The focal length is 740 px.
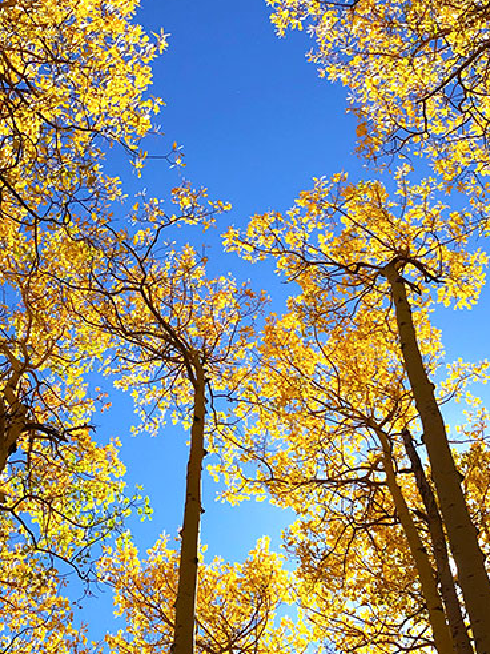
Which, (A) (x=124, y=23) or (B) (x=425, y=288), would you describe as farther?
(B) (x=425, y=288)

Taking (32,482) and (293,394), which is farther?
(293,394)

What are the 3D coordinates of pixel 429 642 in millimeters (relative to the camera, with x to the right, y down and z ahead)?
(1774, 3089, 7378)

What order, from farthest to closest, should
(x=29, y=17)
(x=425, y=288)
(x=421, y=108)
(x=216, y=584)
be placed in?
(x=216, y=584) → (x=425, y=288) → (x=421, y=108) → (x=29, y=17)

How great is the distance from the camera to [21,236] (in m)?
6.67

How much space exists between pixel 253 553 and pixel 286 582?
2.25 feet

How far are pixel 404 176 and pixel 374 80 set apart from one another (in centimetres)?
128

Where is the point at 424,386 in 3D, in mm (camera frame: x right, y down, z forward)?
(1429, 494, 6194)

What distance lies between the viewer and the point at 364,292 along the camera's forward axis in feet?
26.5

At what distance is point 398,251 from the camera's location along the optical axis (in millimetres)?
8234

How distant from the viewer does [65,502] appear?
685cm

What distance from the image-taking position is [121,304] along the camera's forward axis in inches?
334

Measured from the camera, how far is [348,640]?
825 cm

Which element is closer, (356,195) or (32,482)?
(32,482)

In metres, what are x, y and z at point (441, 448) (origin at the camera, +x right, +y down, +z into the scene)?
(1.36, 0.86, 5.37)

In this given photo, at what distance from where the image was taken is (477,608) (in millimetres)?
4192

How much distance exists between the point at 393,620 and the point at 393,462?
1860 mm

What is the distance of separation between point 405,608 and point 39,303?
5.14 metres

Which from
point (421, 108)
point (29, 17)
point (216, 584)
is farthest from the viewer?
point (216, 584)

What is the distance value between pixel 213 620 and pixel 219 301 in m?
4.48

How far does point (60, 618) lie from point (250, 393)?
140 inches

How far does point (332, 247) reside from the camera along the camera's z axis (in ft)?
29.6

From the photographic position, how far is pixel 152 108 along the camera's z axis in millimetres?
7063
